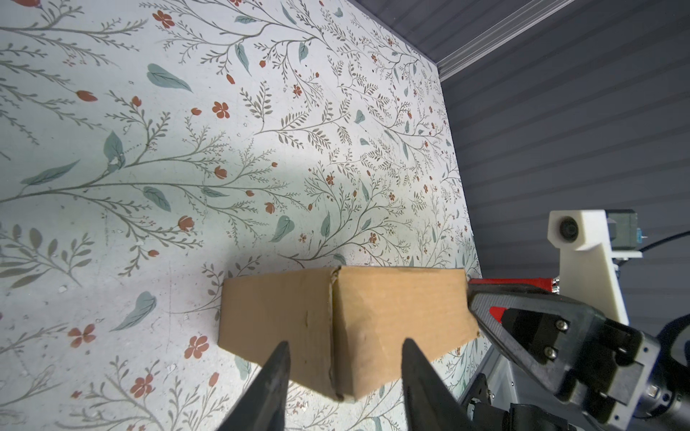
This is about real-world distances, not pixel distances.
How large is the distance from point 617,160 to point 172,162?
78.8cm

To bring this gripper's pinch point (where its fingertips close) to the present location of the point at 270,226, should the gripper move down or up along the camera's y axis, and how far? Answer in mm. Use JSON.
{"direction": "up", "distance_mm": 40}

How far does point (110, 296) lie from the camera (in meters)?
0.165

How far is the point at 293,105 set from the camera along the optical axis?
30.3 centimetres

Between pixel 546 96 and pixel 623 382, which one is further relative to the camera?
pixel 546 96

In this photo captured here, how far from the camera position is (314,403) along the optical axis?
0.838 ft

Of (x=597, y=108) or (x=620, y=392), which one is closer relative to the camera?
(x=620, y=392)

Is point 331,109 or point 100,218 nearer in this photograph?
point 100,218

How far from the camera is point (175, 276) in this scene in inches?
7.56

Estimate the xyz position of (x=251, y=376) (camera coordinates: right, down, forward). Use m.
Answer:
(-0.084, 0.135, 0.218)

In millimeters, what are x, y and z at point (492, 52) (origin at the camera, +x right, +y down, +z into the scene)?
(400, -414, 658)

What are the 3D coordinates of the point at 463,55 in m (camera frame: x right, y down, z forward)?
(0.337, -0.429, 0.691)

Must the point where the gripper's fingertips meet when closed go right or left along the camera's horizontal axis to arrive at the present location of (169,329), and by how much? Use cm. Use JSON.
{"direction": "left", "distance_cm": 13.3}

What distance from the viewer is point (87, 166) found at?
16.8 cm

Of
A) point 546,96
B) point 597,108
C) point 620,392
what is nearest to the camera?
point 620,392

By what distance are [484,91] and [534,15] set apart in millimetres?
170

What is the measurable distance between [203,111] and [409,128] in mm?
393

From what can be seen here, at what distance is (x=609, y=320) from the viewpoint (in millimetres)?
180

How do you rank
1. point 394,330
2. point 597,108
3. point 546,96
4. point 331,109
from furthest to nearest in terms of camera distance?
1. point 546,96
2. point 597,108
3. point 331,109
4. point 394,330

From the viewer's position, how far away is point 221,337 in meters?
0.198

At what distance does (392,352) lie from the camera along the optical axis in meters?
0.120

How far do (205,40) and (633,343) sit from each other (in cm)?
41.8

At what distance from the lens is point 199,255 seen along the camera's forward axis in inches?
8.09

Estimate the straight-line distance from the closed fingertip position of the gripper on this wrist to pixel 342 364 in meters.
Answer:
0.010

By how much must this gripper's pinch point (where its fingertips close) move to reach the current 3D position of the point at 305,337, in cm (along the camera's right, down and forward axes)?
(-1.8, 0.2, 1.8)

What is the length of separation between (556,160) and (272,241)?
26.91 inches

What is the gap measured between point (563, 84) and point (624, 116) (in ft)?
0.432
